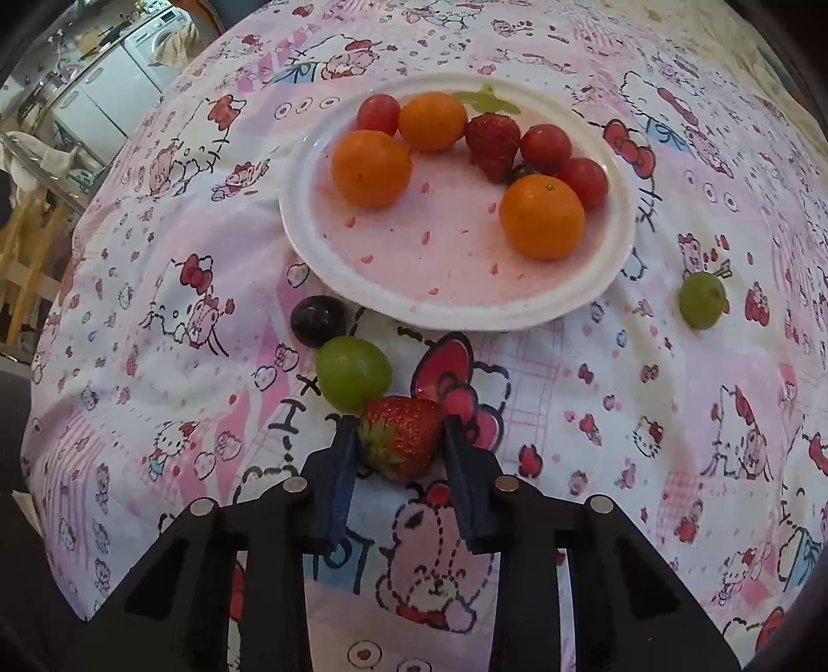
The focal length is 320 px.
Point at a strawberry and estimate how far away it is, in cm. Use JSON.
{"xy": [401, 437], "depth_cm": 10.6}
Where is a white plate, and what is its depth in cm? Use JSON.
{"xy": [440, 305], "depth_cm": 13.4}
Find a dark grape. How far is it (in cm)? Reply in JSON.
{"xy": [319, 323], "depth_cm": 14.0}
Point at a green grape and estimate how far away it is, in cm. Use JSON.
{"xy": [353, 376], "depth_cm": 12.3}
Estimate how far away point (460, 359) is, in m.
0.140
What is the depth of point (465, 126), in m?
0.156
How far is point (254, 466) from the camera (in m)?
0.115
